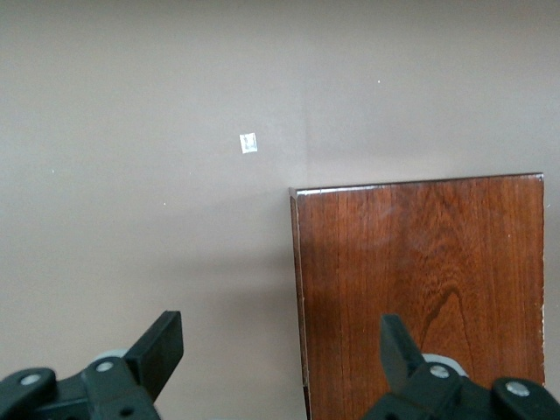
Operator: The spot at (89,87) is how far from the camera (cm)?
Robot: 52.4 cm.
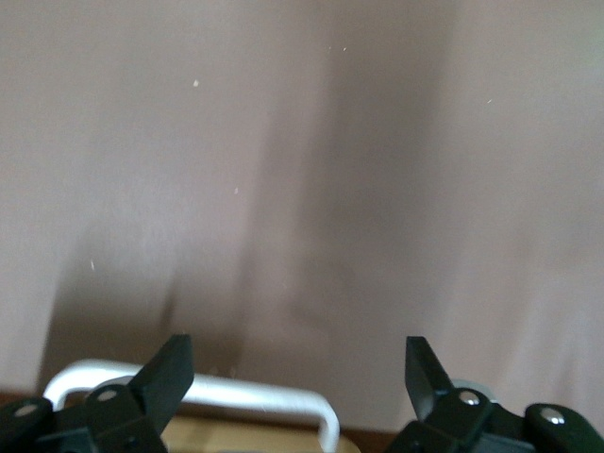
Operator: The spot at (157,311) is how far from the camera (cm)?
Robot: 34.7 cm.
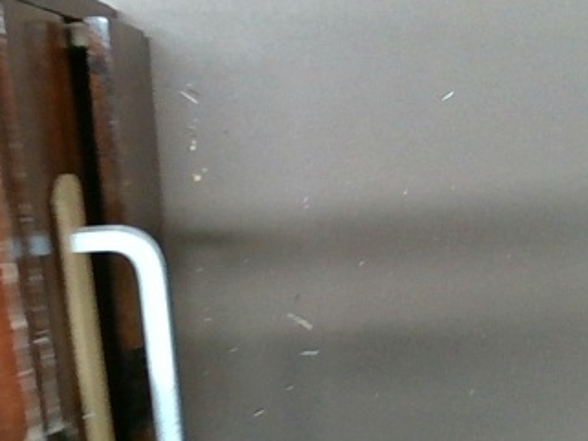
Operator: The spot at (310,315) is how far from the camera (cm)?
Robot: 42.6 cm.
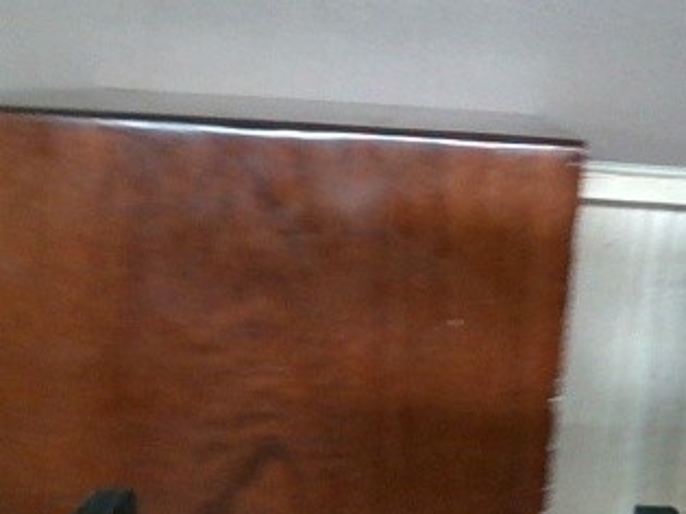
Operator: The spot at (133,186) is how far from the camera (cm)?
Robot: 29.4 cm.
